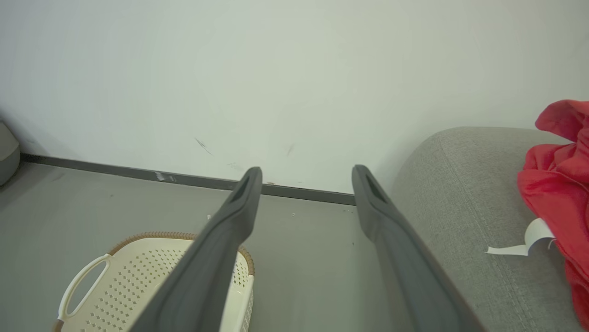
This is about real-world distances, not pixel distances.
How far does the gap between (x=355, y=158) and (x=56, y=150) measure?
1028mm

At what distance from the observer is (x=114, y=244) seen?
0.590 metres

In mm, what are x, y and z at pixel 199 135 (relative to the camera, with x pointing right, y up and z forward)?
(-253, 74, 610)

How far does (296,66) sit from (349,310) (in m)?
0.512

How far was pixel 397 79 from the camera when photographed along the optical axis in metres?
0.421

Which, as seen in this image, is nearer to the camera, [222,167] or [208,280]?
[208,280]

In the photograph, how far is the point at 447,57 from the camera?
0.380m

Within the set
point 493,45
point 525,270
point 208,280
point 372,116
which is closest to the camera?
point 208,280

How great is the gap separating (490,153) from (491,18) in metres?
0.210

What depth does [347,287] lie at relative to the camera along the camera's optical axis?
510 millimetres

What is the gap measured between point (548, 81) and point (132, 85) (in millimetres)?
847

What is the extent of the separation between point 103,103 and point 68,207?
365 mm

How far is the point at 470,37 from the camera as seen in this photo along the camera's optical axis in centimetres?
35.5

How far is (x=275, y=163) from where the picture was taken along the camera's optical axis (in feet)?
2.044

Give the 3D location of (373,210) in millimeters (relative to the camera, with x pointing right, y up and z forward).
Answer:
(29, -17, 84)

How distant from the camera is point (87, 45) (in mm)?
492

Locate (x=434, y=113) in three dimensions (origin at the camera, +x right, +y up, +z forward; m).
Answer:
(0.279, 0.099, 0.447)

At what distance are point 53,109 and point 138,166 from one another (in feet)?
0.927

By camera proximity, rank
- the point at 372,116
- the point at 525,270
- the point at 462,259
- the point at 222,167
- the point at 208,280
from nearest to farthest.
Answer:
the point at 208,280, the point at 525,270, the point at 462,259, the point at 372,116, the point at 222,167

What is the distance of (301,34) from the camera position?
404 millimetres

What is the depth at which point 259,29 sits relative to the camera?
1.348 feet

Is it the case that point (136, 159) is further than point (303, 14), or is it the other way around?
point (136, 159)

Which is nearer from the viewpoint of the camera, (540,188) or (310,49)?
(540,188)
